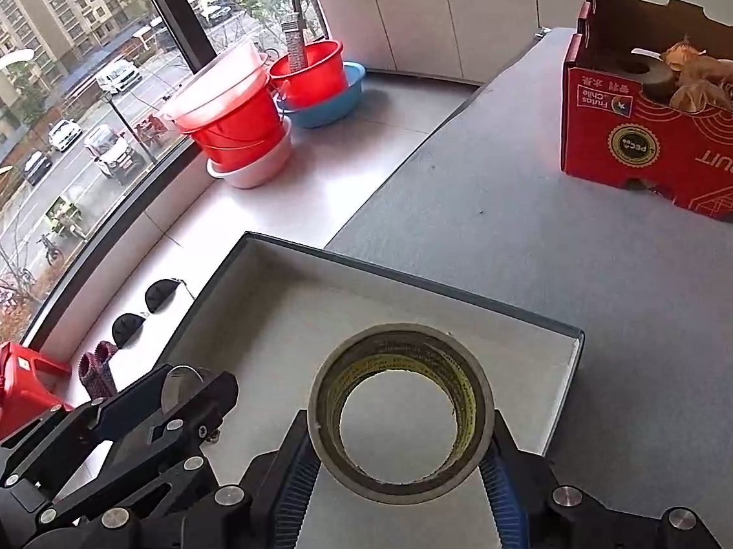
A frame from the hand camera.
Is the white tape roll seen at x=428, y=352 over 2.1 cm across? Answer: yes
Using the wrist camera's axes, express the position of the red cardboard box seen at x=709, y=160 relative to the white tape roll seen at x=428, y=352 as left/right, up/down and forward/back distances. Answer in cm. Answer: right 17.9 cm, up 10.5 cm, forward 6.3 cm
